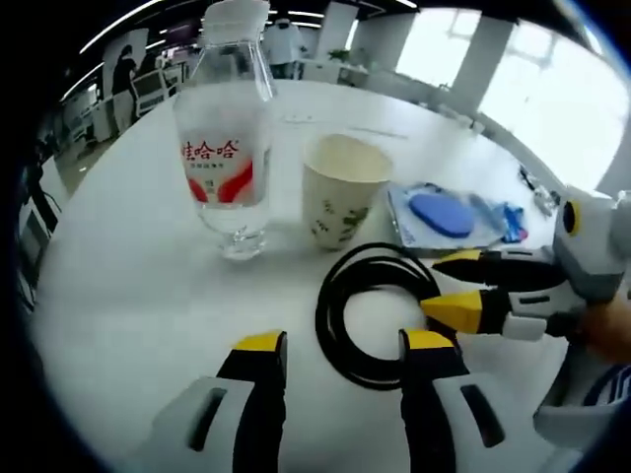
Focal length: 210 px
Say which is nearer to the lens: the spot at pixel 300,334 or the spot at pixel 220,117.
the spot at pixel 220,117

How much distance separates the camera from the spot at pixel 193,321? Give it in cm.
11.8 cm

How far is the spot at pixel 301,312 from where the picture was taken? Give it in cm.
14.4 cm

